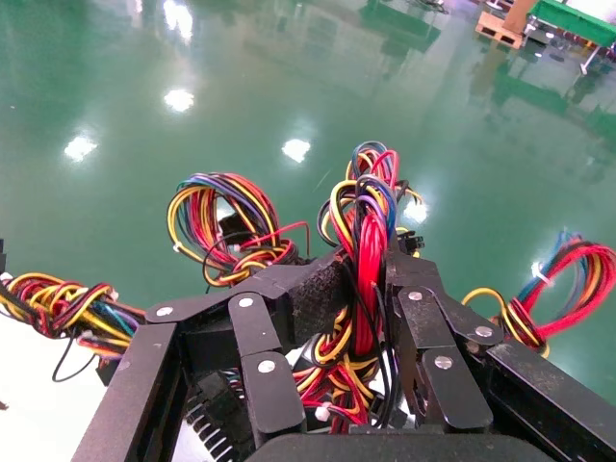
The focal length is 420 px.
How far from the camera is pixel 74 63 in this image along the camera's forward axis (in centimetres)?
216.9

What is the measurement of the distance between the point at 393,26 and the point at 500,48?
1193 millimetres

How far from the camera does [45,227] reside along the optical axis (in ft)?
4.807

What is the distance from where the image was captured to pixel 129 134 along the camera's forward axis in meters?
1.880

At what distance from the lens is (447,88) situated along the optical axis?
9.931ft

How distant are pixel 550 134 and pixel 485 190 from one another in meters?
1.165

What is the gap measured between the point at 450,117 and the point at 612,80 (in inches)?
110.68

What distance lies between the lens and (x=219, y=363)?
119 mm

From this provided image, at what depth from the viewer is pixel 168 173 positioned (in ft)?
5.782

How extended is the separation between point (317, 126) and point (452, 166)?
79.2cm

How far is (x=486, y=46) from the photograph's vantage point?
3889mm

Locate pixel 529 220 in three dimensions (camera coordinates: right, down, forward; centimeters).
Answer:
(117.9, -5.4, 213.2)

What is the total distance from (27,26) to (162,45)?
2.116 feet

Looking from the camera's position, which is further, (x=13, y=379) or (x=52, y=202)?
(x=52, y=202)

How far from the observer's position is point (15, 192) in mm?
1541

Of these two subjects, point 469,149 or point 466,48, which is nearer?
point 469,149

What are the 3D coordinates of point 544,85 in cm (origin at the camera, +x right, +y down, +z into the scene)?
(210.8, -130.3, 357.1)

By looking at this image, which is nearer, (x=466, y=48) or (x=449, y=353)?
(x=449, y=353)

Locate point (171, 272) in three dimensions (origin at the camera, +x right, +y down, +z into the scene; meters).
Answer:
(-0.450, 0.140, 1.441)

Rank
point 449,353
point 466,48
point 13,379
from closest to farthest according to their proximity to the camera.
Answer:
point 449,353 < point 13,379 < point 466,48

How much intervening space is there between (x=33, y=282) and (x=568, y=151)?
329.0cm

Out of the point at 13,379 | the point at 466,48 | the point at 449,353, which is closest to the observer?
the point at 449,353

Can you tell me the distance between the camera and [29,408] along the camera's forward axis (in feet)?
1.323
